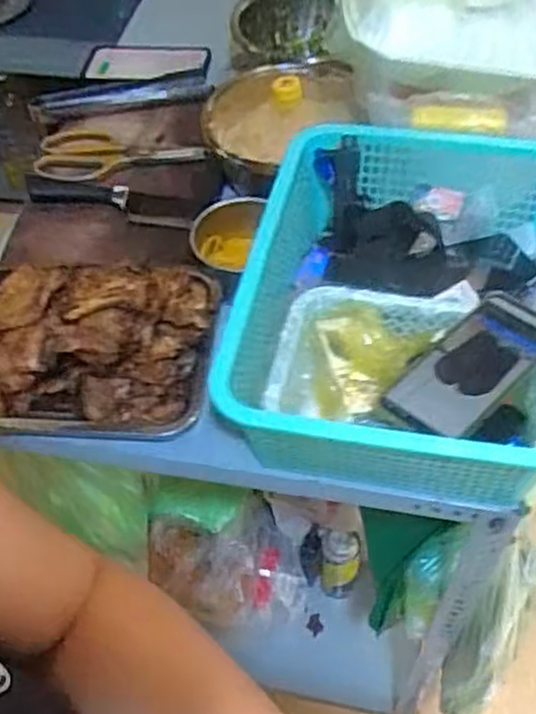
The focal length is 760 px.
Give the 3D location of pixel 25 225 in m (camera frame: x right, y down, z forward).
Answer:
(-0.282, -0.147, 0.921)

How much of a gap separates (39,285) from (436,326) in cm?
37.4

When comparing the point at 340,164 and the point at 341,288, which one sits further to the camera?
the point at 340,164

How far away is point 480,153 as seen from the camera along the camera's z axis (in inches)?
31.73

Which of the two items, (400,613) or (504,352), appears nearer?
(504,352)

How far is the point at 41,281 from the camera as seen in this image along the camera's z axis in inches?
29.26

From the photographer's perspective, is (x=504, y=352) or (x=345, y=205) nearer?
(x=504, y=352)

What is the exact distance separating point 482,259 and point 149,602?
0.576 meters

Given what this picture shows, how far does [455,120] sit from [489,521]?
400 mm

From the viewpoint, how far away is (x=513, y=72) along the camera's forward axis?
852mm

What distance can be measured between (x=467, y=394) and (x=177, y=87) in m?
0.586

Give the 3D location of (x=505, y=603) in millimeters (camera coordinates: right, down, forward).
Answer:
(267, 278, 821)

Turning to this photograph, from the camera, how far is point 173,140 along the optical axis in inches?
38.93

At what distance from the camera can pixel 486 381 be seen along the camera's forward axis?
2.007 feet

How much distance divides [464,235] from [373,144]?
0.423ft

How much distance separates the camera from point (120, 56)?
1135 mm

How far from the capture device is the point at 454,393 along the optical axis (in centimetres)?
61.1

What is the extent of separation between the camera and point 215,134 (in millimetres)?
936

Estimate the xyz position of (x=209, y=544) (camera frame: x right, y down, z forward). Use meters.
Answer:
(-0.097, 0.313, 1.225)

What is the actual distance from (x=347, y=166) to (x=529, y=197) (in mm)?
189

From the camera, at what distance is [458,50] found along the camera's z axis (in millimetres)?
837

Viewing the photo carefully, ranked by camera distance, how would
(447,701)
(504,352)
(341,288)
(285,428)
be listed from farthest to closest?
(447,701)
(341,288)
(504,352)
(285,428)

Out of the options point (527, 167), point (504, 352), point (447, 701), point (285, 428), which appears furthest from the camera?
point (447, 701)
